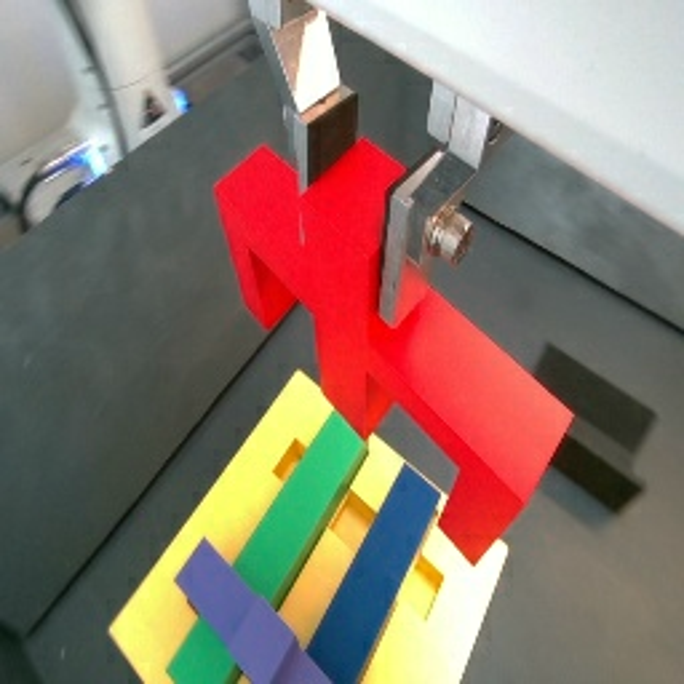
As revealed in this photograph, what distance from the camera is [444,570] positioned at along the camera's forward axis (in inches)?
13.45

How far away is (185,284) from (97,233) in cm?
9.0

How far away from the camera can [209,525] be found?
359 millimetres

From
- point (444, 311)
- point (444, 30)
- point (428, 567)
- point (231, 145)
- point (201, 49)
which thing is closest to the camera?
point (444, 30)

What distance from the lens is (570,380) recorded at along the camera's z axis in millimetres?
463

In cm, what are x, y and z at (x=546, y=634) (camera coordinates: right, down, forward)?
(18.8, 19.3, 36.7)

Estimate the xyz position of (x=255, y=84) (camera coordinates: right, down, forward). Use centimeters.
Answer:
(-9.6, -23.9, 50.8)

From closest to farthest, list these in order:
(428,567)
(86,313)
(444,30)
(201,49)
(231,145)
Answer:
(444,30)
(428,567)
(86,313)
(231,145)
(201,49)

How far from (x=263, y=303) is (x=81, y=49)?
41.3cm

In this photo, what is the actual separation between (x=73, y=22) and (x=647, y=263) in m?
0.712

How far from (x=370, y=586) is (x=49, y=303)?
33.5cm

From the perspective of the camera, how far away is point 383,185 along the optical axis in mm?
151

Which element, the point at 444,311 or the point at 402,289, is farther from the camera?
the point at 444,311

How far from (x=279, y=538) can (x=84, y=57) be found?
1.540 feet

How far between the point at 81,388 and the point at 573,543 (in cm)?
48.4

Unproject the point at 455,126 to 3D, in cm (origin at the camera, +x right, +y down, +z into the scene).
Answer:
(3.2, -4.3, 11.0)

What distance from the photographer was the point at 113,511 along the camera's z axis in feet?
1.325

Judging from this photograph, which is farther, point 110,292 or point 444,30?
point 110,292

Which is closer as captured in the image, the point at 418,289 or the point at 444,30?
the point at 444,30

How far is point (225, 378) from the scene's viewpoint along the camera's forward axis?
47.7cm

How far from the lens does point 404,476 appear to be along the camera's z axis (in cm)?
35.0

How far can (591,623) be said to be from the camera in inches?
14.60

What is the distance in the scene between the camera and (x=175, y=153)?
1.458 ft
